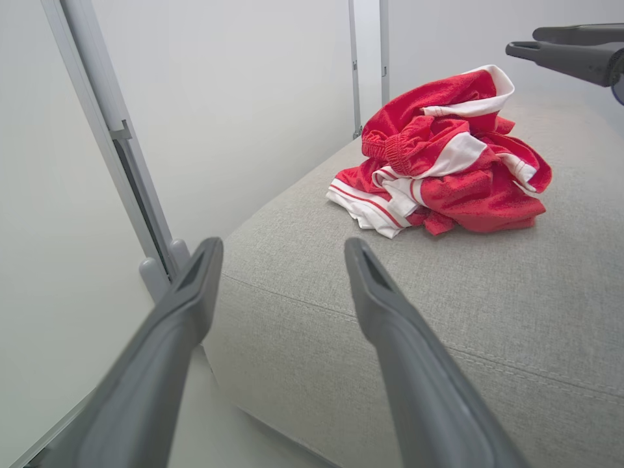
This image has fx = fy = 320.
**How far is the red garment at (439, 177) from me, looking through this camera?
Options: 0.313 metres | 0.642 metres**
0.313 metres

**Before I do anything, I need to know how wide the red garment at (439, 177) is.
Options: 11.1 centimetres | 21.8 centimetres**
21.8 centimetres

